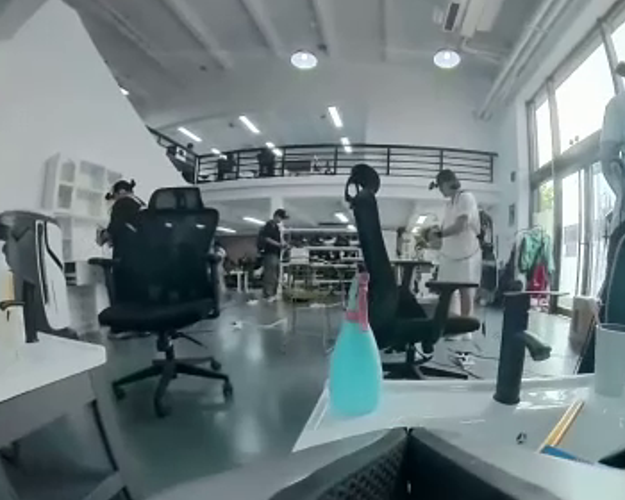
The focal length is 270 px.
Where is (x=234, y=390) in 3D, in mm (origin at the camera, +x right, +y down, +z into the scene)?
(-520, 831, 1586)

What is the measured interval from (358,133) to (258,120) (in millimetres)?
2729

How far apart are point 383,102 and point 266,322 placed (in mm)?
6116

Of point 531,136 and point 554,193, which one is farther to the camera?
point 531,136

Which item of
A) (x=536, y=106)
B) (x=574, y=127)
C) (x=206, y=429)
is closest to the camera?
(x=206, y=429)

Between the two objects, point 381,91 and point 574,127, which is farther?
point 381,91

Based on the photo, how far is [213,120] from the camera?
7.78m

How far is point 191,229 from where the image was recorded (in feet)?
6.10

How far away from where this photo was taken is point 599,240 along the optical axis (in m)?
2.54

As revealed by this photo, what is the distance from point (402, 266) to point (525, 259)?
363.5cm

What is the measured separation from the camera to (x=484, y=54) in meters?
4.53

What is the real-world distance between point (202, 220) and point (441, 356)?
2.03 metres

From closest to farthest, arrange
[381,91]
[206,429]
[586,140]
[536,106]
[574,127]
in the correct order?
[206,429] → [586,140] → [574,127] → [536,106] → [381,91]

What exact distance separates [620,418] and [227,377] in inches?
69.01

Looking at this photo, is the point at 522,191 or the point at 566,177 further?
the point at 522,191

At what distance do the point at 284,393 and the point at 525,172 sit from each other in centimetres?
625.2

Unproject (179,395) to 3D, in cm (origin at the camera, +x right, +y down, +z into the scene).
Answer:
(-84.6, 81.6, 150.8)

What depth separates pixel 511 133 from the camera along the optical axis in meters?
5.04

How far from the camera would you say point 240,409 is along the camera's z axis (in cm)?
135.1

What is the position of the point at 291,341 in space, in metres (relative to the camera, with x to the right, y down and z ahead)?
(-0.232, 0.894, 2.647)

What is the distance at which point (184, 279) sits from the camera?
178.5cm

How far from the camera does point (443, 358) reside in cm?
183.9

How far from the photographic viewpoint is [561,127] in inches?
139.53
